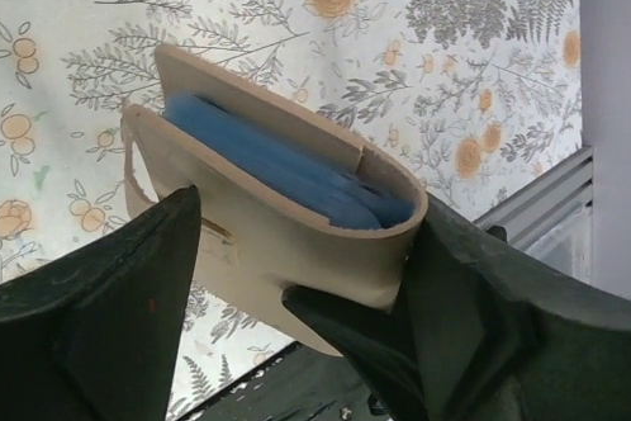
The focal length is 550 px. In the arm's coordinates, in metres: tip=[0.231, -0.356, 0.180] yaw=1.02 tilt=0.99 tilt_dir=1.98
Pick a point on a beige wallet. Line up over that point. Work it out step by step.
Beige wallet: pixel (273, 245)
Going straight down, the gripper lands at: (302, 202)
Gap right in the image ≈ -0.009 m
Gap up in the image ≈ -0.010 m
Image right, in the arm's axes = (cos(yaw), sin(yaw)) = (cos(1.02), sin(1.02)) = (0.523, 0.852)
Image up, in the arm's axes = (-sin(yaw), cos(yaw)) = (-0.852, 0.523)
Move = gap right · image right + gap up · image up = -0.009 · (0.523, 0.852) + (-0.010) · (-0.852, 0.523) = (0.004, -0.013) m
Goal = tip + move = (0.231, -0.356) + (0.004, -0.013) = (0.235, -0.369) m
Distance to move = √(0.004² + (-0.013)²) = 0.014 m
Lined up already (within 0.02 m)? 0.014 < 0.02, so yes
